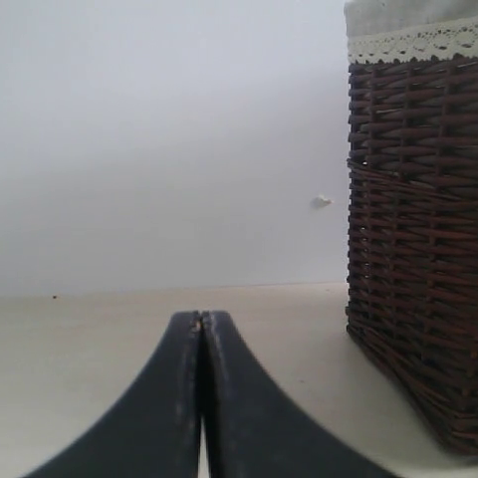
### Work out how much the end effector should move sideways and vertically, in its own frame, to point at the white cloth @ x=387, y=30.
right 15.4 cm and up 7.3 cm

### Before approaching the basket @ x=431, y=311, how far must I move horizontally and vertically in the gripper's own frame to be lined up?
right 18.6 cm and down 13.6 cm

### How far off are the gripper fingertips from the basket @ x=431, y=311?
roughly 33.3 cm

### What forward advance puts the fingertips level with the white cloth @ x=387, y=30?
roughly 32.9 cm

